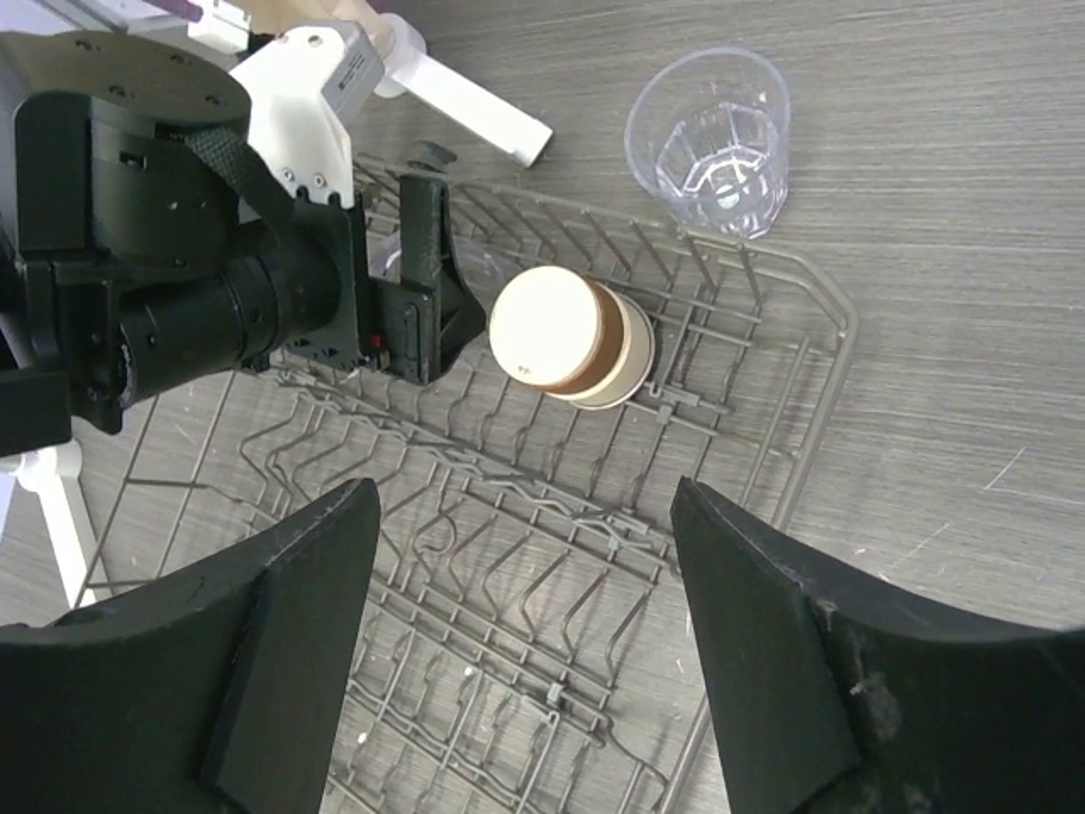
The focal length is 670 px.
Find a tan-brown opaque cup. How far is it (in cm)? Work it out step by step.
Position in the image: (570, 338)
Endpoints: (546, 392), (597, 283)
Span in the image = √((597 − 546)² + (392 − 283)²) = 120 px
Physical span ≈ 6.3 cm
Depth = focal length × physical span ÷ span in the image = 670 × 6.3 ÷ 120 = 35.2 cm
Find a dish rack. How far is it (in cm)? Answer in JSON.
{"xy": [526, 679], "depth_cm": 43.2}
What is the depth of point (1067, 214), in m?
0.340
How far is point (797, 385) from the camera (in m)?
0.386
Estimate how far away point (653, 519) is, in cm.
41.1
